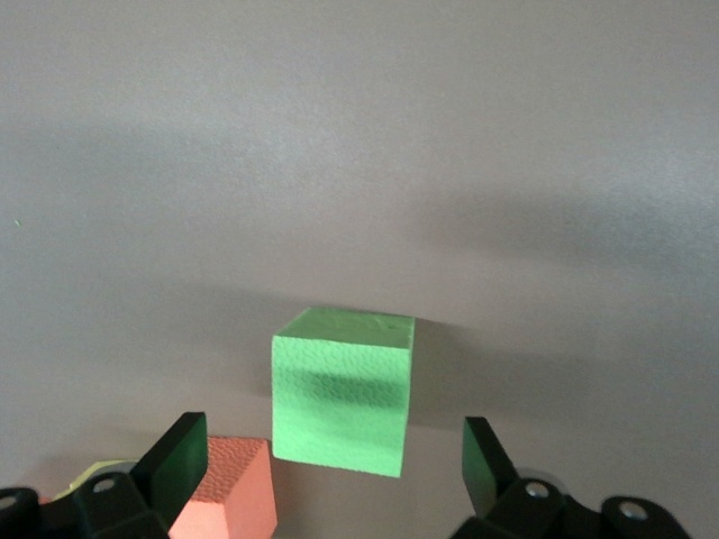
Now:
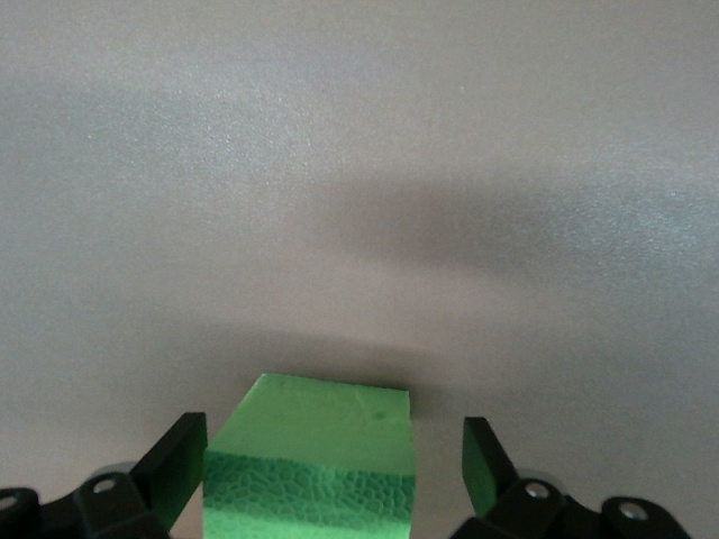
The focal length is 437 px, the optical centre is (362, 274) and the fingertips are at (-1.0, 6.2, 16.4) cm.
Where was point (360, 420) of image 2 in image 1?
[376, 328]
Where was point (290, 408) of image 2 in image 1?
[328, 322]
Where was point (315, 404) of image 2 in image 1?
[345, 321]
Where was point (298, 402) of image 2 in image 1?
[333, 320]
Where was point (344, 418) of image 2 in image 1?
[365, 327]
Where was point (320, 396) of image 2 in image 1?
[349, 318]
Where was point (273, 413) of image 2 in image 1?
[316, 324]
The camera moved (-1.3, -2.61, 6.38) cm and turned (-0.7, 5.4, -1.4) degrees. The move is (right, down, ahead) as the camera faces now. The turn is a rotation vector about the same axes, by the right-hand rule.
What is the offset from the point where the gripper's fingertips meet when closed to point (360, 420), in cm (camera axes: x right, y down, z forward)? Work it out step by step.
Same point in image 1: (376, 328)
Lens distortion: small
Without the rotation = (376, 328) rotated by (0.7, -5.4, 1.4) degrees = (334, 322)
Shift in y = 322 − 420 = -98 px
Pixels from centre = 322 − 274 = 48 px
Depth = (focal length × move down − pixels from centre × move ahead) / shift = (437 × (-2.61) − 48 × 6.38) / (-98) = (-1140.57 − 306.24) / (-98) = -1446.81 / (-98) = 14.8 cm
Right of the camera = (x − centre x) × depth / focal length = (360 − 362) × 14.8 / 437 = -0.1 cm
Down from the camera = (y − centre y) × depth / focal length = (420 − 274) × 14.8 / 437 = 4.9 cm
From the fingertips = (right, down, depth) − fingertips = (-0.1, 4.9, 14.8) − (-1.0, 6.2, 16.4) = (0.9, -1.3, -1.6) cm
Would the fingertips close on that exact spot? maybe
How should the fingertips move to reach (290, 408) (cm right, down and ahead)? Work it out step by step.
Same point in image 1: (328, 322)
Lens distortion: small
Without the rotation = (328, 322) rotated by (0.7, -5.4, 1.4) degrees = (285, 316)
Shift in y = 316 − 408 = -92 px
Pixels from centre = 316 − 274 = 42 px
Depth = (focal length × move down − pixels from centre × move ahead) / shift = (437 × (-2.61) − 42 × 6.38) / (-92) = (-1140.57 − 267.96) / (-92) = -1408.53 / (-92) = 15.3 cm
Right of the camera = (x − centre x) × depth / focal length = (290 − 362) × 15.3 / 437 = -2.5 cm
Down from the camera = (y − centre y) × depth / focal length = (408 − 274) × 15.3 / 437 = 4.7 cm
From the fingertips = (right, down, depth) − fingertips = (-2.5, 4.7, 15.3) − (-1.0, 6.2, 16.4) = (-1.5, -1.5, -1.1) cm
Would the fingertips close on that exact spot? maybe
